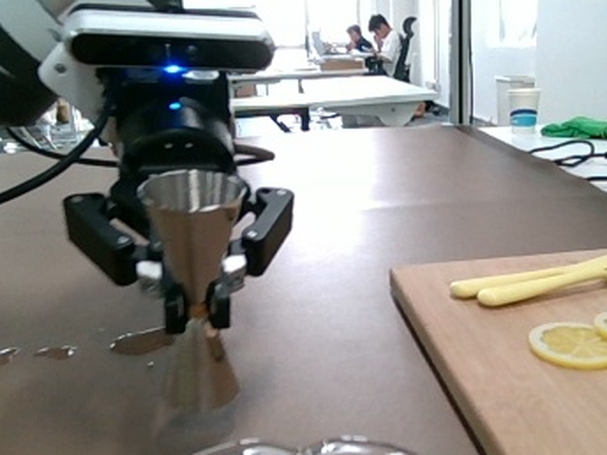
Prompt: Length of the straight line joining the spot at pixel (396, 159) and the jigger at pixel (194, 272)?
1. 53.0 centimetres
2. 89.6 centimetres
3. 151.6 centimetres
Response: 2

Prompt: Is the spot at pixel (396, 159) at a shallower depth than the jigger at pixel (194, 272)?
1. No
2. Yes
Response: 1

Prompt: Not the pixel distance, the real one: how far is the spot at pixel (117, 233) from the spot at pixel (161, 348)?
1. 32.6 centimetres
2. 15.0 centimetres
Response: 2

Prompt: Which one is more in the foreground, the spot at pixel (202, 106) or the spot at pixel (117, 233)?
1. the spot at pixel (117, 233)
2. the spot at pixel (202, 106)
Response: 1

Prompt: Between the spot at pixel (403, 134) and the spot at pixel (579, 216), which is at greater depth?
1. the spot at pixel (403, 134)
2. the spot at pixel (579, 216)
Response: 1

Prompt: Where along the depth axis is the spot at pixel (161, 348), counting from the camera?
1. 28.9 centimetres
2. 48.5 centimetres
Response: 2

